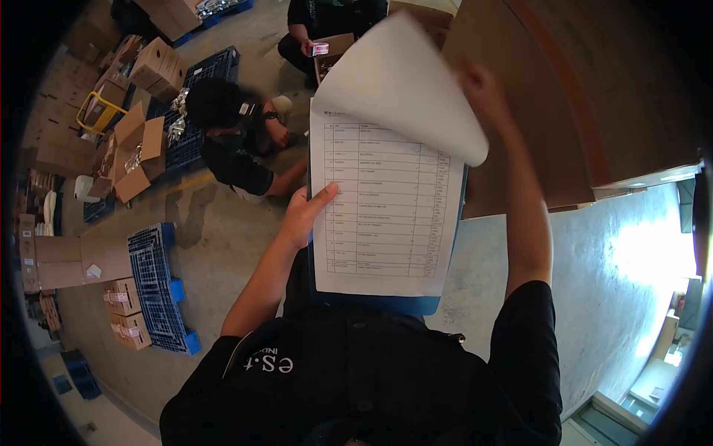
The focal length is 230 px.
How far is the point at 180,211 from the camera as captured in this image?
1388 millimetres

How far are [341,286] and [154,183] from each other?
6.802 ft

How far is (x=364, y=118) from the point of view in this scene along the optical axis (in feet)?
0.81

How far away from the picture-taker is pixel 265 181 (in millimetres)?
893

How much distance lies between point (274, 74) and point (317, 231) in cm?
151.0

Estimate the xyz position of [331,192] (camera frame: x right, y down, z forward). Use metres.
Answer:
(-0.040, -0.043, 0.305)

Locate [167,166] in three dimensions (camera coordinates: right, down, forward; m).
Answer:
(-1.471, -0.441, 1.232)

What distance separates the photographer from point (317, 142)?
0.946 feet

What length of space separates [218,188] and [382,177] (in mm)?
1554

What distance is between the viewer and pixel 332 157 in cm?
29.8

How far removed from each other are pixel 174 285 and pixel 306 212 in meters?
1.75

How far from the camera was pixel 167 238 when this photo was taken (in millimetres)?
1307

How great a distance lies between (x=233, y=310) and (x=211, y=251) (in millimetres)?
1407

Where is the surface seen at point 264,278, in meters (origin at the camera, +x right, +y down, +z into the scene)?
(-0.145, 0.081, 0.317)

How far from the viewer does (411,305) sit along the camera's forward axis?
1.233 ft

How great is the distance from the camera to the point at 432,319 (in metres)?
1.39

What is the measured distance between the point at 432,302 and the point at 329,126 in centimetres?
32.7

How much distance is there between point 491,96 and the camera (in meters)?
0.25

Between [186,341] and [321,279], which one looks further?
[186,341]
